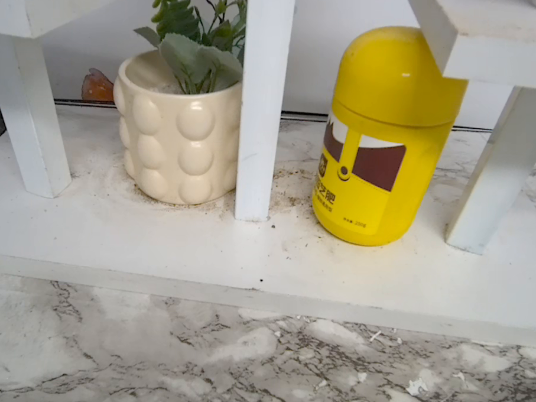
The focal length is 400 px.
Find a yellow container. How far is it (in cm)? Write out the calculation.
Pixel: (395, 112)
Opposite edges: (329, 117), (440, 153)
Apparent size = √((440 - 329)² + (153 - 117)²) = 117 px
Physical size ≈ 6.7 cm
Distance from the camera = focal length × physical size / apparent size = 400 × 6.7 / 117 = 22.9 cm
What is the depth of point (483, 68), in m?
0.155
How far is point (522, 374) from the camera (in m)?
0.230
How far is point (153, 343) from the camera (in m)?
0.232
